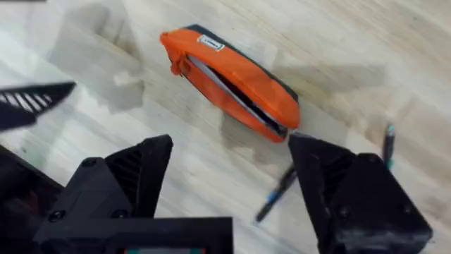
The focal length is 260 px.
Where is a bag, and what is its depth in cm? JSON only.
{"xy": [232, 81], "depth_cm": 32.1}
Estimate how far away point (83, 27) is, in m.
0.44
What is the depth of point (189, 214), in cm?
46.5
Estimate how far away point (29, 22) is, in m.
0.46
